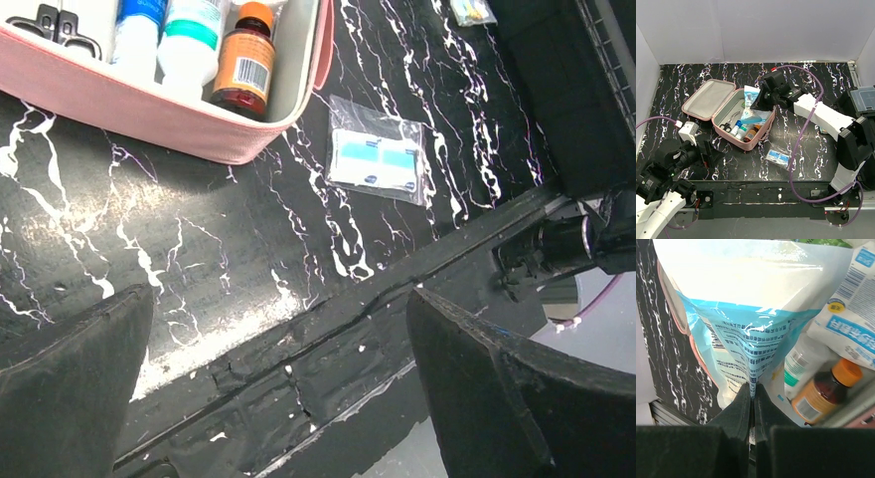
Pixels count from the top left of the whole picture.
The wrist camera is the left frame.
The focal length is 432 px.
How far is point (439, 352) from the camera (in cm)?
12.0
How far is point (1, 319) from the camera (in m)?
0.27
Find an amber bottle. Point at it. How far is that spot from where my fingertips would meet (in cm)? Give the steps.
Where the fingertips would meet: at (276, 294), depth ~ 14.9 cm
Amber bottle: at (243, 60), depth ~ 32.5 cm
Ahead = object depth - fingertip depth = 32.5 - 14.9 = 17.6 cm
Right of the fingertips ~ -2.8 cm
Down from the fingertips ~ -15.6 cm
Distance = sqrt(ahead**2 + right**2 + down**2) = sqrt(17.6**2 + (-2.8)**2 + (-15.6)**2) = 23.7 cm
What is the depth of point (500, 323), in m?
0.49
